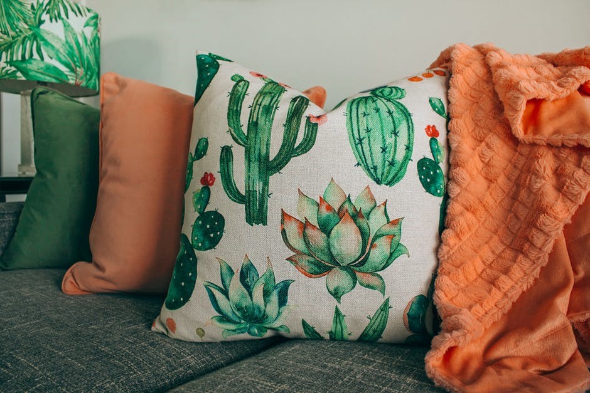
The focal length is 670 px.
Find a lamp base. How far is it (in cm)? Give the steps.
Pixel: (26, 137)
Endpoints: (26, 90), (27, 175)
Span in the image = sqrt((27 - 26)^2 + (175 - 90)^2) = 85 px
True span ≈ 23.1 cm
Depth = focal length * true span / span in the image = 670 * 23.1 / 85 = 182.1 cm
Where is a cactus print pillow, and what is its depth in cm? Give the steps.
Pixel: (308, 210)
Endpoints: (155, 330), (446, 102)
Span in the image = sqrt((446 - 155)^2 + (330 - 102)^2) = 370 px
True span ≈ 52.7 cm
Depth = focal length * true span / span in the image = 670 * 52.7 / 370 = 95.4 cm
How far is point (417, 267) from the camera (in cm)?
94.6
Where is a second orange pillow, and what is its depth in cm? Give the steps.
Pixel: (139, 187)
Endpoints: (114, 291), (161, 88)
Span in the image = sqrt((161 - 114)^2 + (291 - 88)^2) = 208 px
True span ≈ 35.8 cm
Depth = focal length * true span / span in the image = 670 * 35.8 / 208 = 115.3 cm
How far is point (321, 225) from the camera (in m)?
0.94
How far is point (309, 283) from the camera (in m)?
0.94
